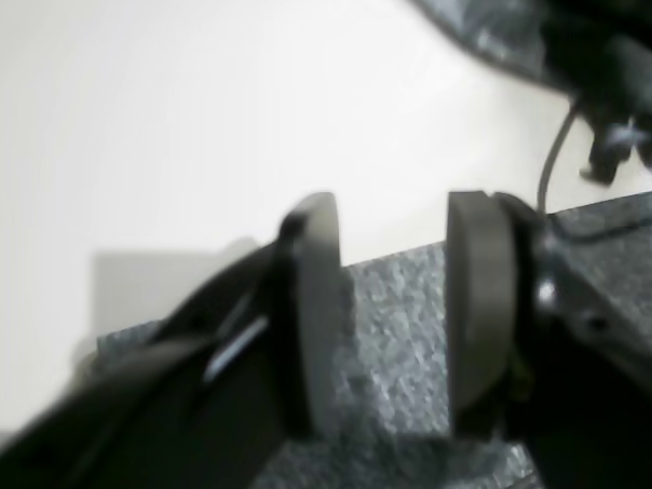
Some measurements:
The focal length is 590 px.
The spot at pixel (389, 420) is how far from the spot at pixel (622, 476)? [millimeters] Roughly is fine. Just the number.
143
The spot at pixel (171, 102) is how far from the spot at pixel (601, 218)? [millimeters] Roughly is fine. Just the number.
182
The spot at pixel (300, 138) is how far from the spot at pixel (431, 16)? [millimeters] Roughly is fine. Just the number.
80
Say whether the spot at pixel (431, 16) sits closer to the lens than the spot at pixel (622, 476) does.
No
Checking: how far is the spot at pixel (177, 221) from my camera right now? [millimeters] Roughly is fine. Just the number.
241
